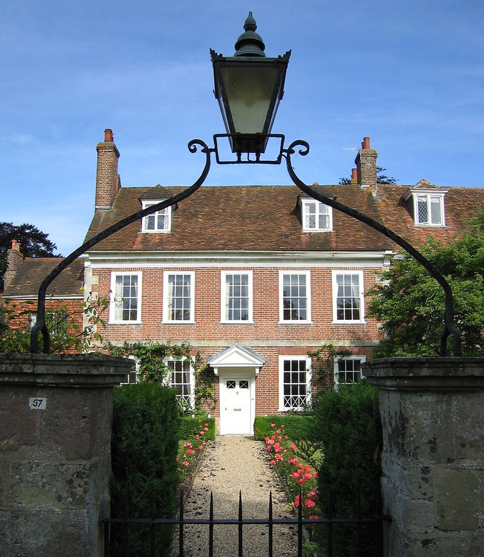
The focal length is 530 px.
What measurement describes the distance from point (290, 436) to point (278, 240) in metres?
7.42

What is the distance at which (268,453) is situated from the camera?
14391 mm

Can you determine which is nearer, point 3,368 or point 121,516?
point 3,368

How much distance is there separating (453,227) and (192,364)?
11852 millimetres

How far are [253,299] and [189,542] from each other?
1279 centimetres

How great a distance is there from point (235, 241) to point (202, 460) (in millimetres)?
9132

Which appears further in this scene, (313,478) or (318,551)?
(313,478)

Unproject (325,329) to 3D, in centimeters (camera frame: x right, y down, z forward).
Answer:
(305, 189, 1933)

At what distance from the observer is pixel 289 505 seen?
8.38 m

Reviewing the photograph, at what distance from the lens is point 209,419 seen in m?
17.6

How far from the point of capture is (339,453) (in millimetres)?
3900

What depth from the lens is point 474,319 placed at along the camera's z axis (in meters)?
13.0

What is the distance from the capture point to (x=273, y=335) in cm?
1933

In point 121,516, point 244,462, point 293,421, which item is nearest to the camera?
point 121,516

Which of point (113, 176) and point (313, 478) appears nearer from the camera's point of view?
point (313, 478)

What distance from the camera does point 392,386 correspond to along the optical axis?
300 centimetres

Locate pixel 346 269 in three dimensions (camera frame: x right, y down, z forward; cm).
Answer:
(389, -34, 1962)

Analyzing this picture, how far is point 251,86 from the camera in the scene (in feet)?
10.6

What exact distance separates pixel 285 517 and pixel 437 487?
5.60m

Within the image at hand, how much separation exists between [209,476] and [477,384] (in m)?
9.32

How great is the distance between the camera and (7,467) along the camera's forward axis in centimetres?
290

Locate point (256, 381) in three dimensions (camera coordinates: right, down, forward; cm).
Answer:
(54, 374, 1905)

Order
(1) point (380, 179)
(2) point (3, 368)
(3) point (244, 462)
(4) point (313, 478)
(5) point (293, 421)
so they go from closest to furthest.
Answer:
1. (2) point (3, 368)
2. (4) point (313, 478)
3. (3) point (244, 462)
4. (5) point (293, 421)
5. (1) point (380, 179)
